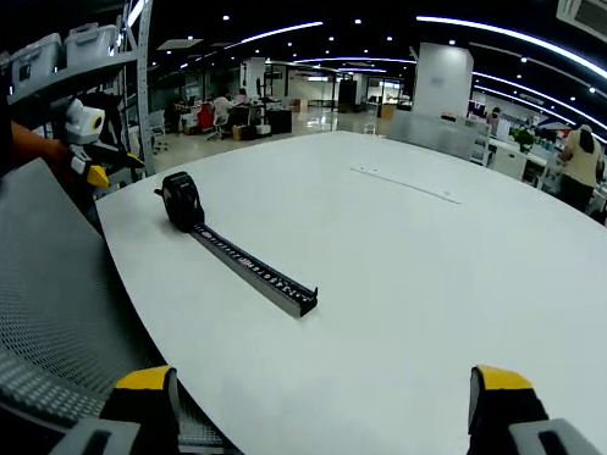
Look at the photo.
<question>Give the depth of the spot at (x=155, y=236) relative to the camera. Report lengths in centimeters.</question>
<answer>37.6 cm</answer>
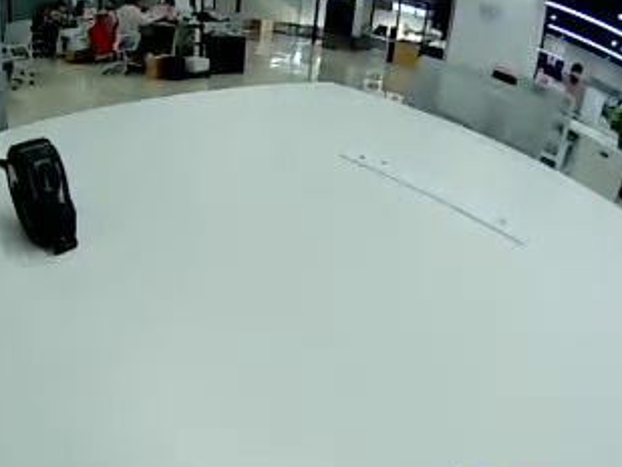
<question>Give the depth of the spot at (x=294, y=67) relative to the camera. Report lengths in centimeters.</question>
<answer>511.0 cm</answer>
